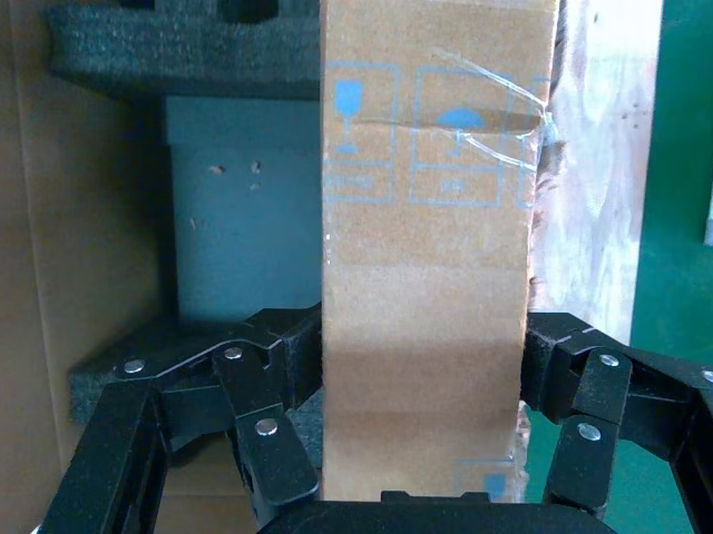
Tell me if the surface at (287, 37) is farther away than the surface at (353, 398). yes
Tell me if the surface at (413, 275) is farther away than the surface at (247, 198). no
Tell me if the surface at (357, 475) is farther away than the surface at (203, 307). no
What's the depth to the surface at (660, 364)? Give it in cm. The distance between the camera and the surface at (660, 364) comes out to 10.4 cm.
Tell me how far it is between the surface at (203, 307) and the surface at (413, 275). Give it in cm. The surface at (203, 307) and the surface at (413, 275) sit about 37.7 cm from each other.
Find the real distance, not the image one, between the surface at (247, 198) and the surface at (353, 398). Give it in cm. The distance of the surface at (247, 198) from the surface at (353, 398) is about 34.5 cm.
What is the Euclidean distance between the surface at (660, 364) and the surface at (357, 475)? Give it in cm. The surface at (660, 364) and the surface at (357, 475) sit about 8.0 cm from each other.
